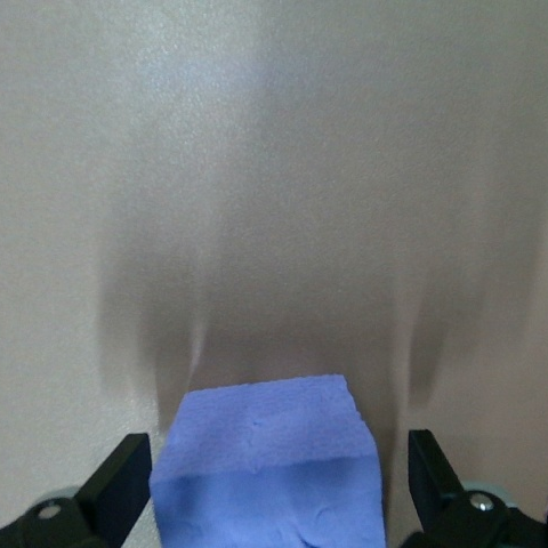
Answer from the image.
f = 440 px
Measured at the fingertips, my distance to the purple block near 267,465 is 63 millimetres.
